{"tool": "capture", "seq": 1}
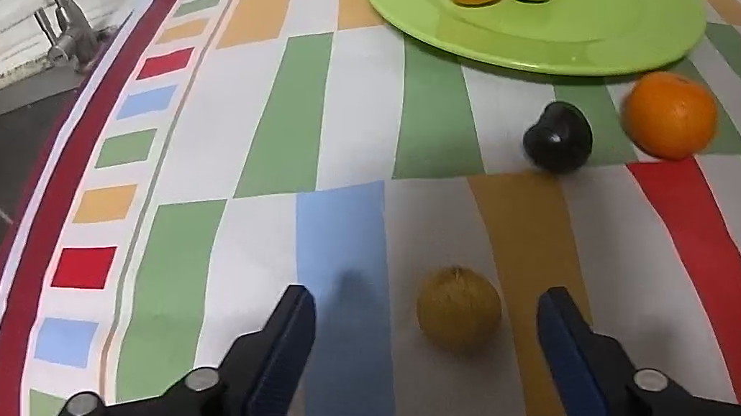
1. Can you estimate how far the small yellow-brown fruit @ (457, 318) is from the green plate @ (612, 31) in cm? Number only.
18.9
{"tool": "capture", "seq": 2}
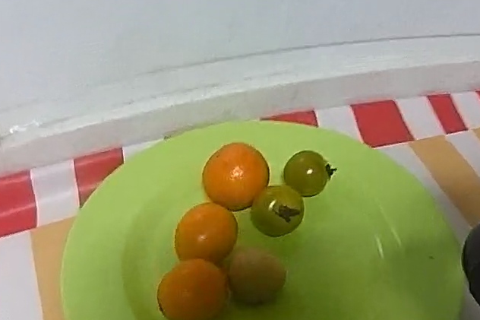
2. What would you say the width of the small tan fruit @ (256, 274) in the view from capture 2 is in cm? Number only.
3.0
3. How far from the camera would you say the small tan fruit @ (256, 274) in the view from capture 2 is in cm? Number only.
22.9
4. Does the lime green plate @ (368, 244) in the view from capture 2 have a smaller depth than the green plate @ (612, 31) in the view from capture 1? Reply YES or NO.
NO
